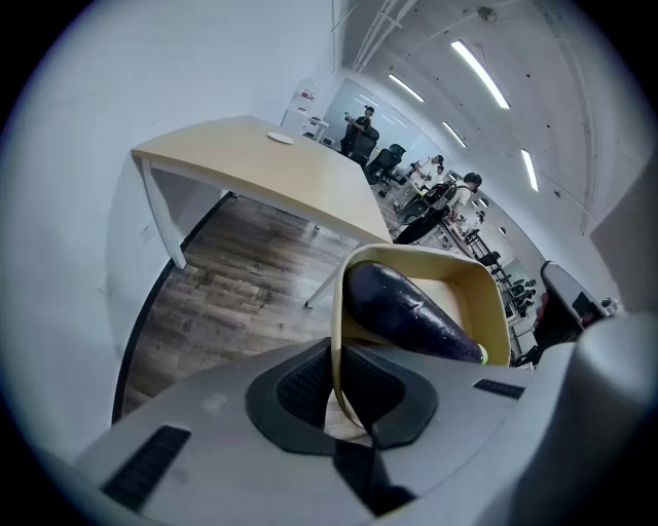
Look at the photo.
[request] Which one is deeper in the image, pixel 268,330 or pixel 200,164? Reply in plain English.
[reply] Probably pixel 268,330.
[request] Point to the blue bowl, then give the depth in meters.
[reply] This photo doesn't show any blue bowl.
[request] What's the straight distance from pixel 307,253 over to pixel 265,236, in meters? Reply in plain English.
[reply] Best guess: 0.375 m.
[request] farther from camera: pixel 302,310 or the small white disc? Reply in plain English.
[reply] Pixel 302,310.
[request] Point to a light wooden table, then give the depth in meters.
[reply] 258,153, 0.482 m
